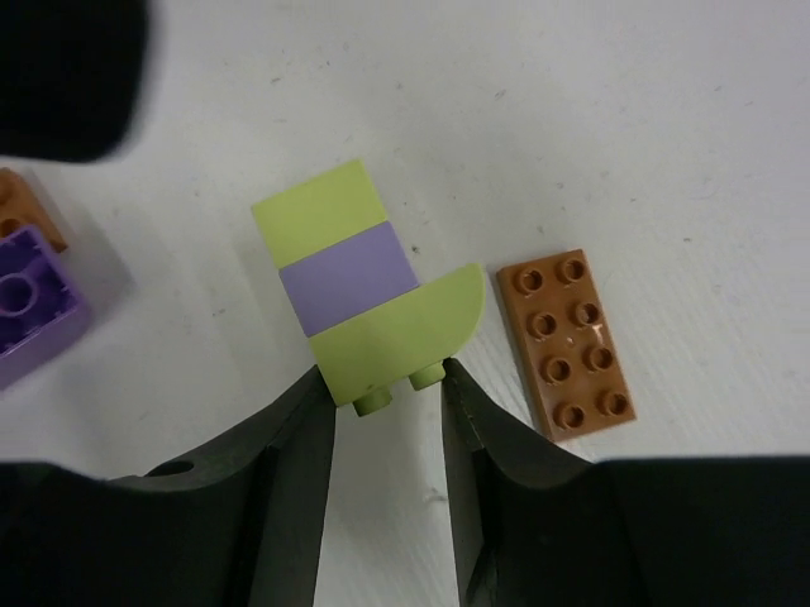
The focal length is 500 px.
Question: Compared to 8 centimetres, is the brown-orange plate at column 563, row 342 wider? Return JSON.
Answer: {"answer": false}

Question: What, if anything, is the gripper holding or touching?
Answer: The gripper appears to be holding a stack of green and purple toy bricks.

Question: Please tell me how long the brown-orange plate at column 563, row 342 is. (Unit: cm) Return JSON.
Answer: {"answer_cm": 6.3}

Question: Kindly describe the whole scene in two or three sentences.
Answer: Two black gripper fingers extend from the bottom of the view towards a stack of lime green and purple toy bricks, one of which has a curved end. A brown studded brick lies to the right on a pale, slightly marked surface, while a purple brick and another brown piece are partly visible at the left edge. A dark, blurred object occupies the upper left corner.

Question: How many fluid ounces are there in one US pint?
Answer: 16 US fluid ounces.

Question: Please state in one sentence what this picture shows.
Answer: The picture shows a black gripper at a stack of green and purple toy bricks above a pale surface, with brown and purple bricks lying nearby.

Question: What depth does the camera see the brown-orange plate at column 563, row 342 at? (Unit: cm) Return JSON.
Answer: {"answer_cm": 17.4}

